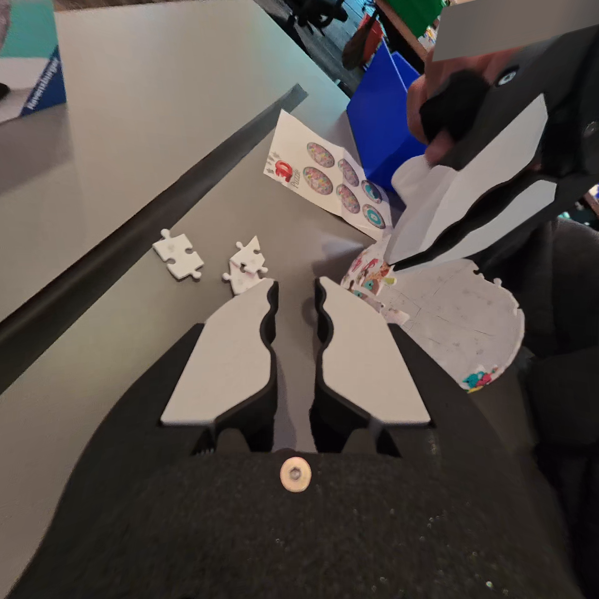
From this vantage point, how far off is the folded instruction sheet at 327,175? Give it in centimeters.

34.4cm

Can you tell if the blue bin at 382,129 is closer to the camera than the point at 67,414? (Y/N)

N

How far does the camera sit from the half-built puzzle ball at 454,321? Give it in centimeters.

20.1cm

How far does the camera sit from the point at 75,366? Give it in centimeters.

13.2cm

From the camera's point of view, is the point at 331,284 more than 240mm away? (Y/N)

N

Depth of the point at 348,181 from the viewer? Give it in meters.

0.365m

